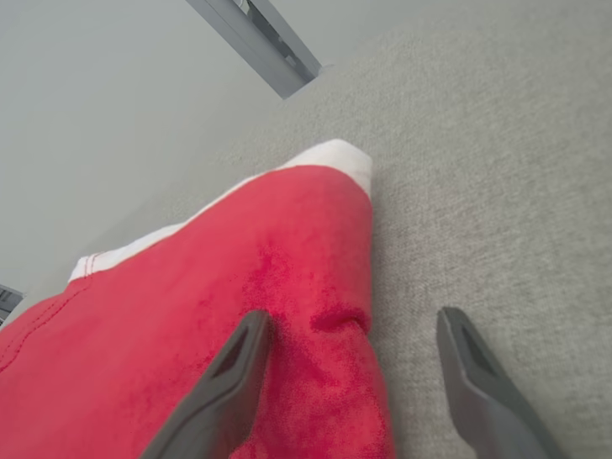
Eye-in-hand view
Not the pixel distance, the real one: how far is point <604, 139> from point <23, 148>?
Roughly 0.845 m
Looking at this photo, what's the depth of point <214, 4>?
Roughly 0.533 m
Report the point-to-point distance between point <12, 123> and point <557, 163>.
Roughly 0.810 m
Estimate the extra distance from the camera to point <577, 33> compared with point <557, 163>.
Roughly 0.028 m
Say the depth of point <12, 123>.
Roughly 0.709 m
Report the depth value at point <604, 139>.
Roughly 0.108 m
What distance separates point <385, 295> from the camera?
Roughly 0.126 m
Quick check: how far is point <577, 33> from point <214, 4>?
Roughly 0.480 m
